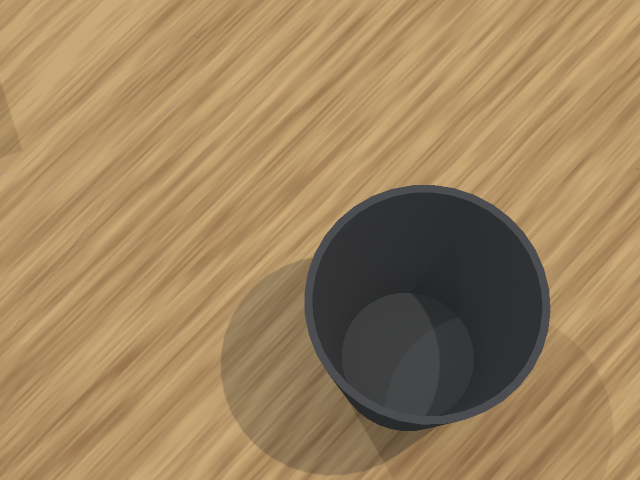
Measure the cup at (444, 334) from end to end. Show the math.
True span ≈ 9.0 cm
Edges: (364, 200), (489, 408)
Span in the image = √((489 − 364)² + (408 − 200)²) = 243 px
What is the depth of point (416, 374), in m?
0.634
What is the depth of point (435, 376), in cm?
63.4
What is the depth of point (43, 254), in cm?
65.1
